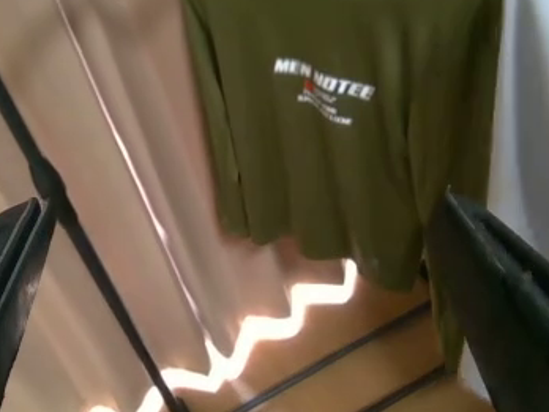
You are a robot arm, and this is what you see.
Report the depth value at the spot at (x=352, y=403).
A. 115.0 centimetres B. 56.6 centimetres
A. 115.0 centimetres
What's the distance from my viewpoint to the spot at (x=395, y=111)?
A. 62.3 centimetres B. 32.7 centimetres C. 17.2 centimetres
A. 62.3 centimetres
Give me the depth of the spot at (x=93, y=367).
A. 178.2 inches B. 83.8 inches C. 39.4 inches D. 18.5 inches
C. 39.4 inches
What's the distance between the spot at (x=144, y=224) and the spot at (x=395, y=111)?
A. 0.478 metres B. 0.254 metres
A. 0.478 metres
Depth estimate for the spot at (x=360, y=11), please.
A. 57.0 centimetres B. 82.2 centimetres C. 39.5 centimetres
A. 57.0 centimetres
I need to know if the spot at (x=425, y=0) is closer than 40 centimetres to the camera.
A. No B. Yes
A. No
